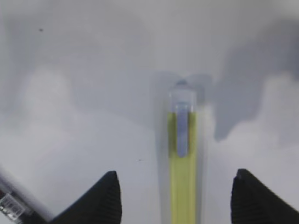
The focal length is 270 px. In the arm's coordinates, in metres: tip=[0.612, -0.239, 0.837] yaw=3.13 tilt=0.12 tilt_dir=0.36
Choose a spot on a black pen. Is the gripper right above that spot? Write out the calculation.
Black pen: at (14, 206)
Spot straight below the gripper: (177, 149)
Offset right in the picture ≈ -0.101 m
Offset up in the picture ≈ -0.046 m
Picture right, in the arm's axes = (cos(yaw), sin(yaw)) = (cos(3.13), sin(3.13)) = (-1.000, 0.012)
Picture up, in the arm's axes = (-sin(yaw), cos(yaw)) = (-0.012, -1.000)
Move = offset right × picture right + offset up × picture up = -0.101 × (-1.000, 0.012) + (-0.046) × (-0.012, -1.000) = (0.102, 0.045) m
Target = tip + move = (0.612, -0.239) + (0.102, 0.045) = (0.714, -0.194) m
Length of the move = √(0.102² + 0.045²) = 0.111 m
Lined up (within 0.02 m)? 0.111 ≥ 0.02, so no
